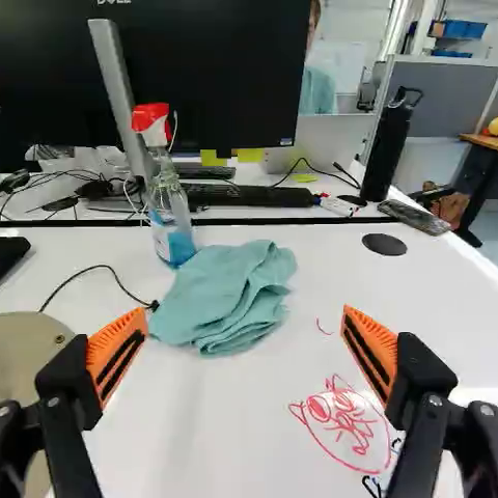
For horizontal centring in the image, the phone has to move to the left.
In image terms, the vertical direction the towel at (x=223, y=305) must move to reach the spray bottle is up.
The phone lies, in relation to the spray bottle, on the right side of it in the image.
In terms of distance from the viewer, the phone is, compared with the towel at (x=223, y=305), farther.
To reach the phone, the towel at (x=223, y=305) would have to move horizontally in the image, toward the right.
